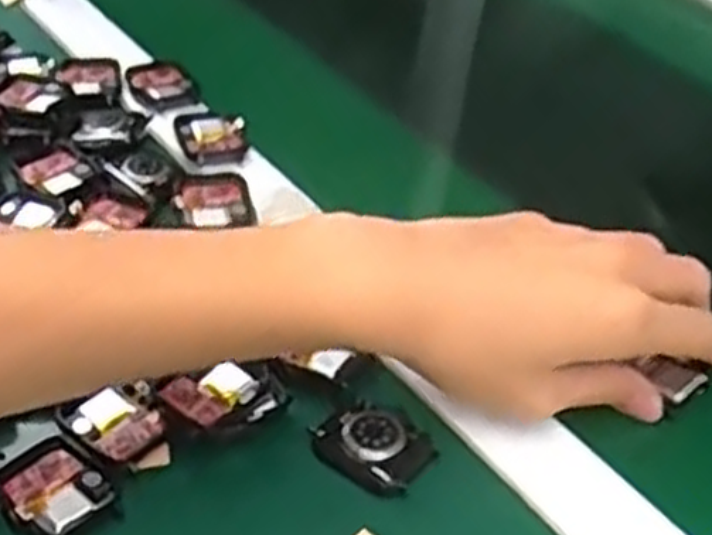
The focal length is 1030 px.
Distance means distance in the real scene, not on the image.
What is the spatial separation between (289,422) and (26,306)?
5.52 inches

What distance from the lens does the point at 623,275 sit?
16.54 inches

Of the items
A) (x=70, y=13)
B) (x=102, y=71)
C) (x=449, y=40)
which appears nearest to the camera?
(x=102, y=71)

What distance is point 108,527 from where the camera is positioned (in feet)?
1.233

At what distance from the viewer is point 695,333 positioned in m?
0.437

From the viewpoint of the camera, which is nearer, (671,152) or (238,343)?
(238,343)

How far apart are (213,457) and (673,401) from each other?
0.651 feet

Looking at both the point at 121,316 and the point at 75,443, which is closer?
the point at 121,316

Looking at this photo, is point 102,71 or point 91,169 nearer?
point 91,169

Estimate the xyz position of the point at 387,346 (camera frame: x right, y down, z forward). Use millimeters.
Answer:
(11, 29, 380)

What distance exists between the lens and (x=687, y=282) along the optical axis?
0.448 meters

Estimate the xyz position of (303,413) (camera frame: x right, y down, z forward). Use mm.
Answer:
(-22, 62, 429)

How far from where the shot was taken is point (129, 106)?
1.937 ft

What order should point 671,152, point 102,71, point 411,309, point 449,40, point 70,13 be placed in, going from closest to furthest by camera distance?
point 411,309 < point 102,71 < point 70,13 < point 449,40 < point 671,152

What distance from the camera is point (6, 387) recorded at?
1.106 feet

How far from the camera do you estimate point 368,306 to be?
369 millimetres

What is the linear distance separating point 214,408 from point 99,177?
7.15 inches

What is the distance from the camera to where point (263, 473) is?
1.340 feet

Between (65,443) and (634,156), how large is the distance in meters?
1.003

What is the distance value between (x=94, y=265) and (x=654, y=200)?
103.3 cm

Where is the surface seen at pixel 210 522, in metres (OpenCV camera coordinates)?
(-0.056, 0.098, 0.386)

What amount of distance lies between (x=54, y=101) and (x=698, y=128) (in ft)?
2.864

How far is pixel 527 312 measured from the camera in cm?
38.4
